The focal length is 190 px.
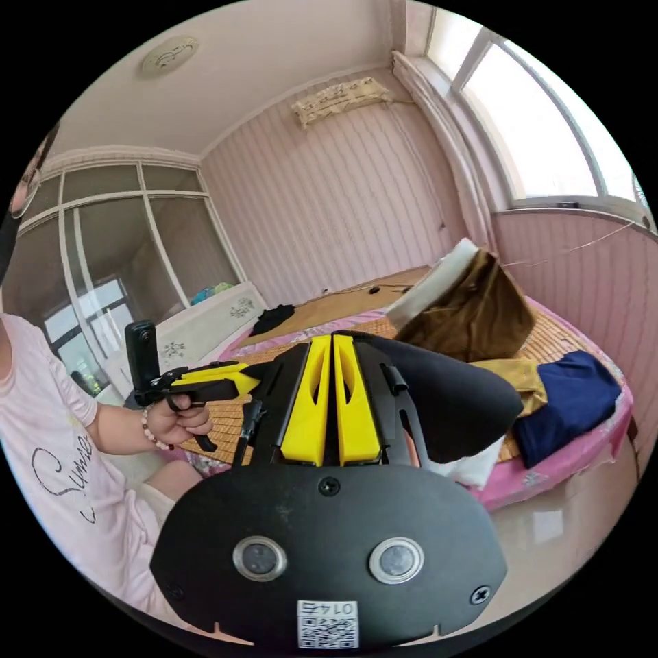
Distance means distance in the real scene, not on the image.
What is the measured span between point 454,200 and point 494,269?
6.062ft

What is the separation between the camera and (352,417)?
69 mm

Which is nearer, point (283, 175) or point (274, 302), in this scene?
point (283, 175)

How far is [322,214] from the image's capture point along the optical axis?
1.92 metres

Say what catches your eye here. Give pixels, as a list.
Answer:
- black shirt [452,404]

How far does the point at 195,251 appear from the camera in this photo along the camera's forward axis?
1.98 m

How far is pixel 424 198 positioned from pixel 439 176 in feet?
0.99

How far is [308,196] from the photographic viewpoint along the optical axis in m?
1.85

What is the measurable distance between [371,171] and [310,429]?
2.39m

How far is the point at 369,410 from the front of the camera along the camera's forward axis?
71 mm

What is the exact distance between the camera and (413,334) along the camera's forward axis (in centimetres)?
49.0

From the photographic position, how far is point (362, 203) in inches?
70.08

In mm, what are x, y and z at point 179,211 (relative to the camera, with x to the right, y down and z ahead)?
(-1918, -1602, 1738)

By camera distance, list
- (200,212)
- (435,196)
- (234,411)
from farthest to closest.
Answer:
(200,212) → (435,196) → (234,411)

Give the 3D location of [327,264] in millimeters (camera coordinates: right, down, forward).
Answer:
(11, -822, 2167)

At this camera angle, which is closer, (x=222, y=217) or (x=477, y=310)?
(x=477, y=310)

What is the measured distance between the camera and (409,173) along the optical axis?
58.73 inches

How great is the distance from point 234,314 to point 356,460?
88.44 inches
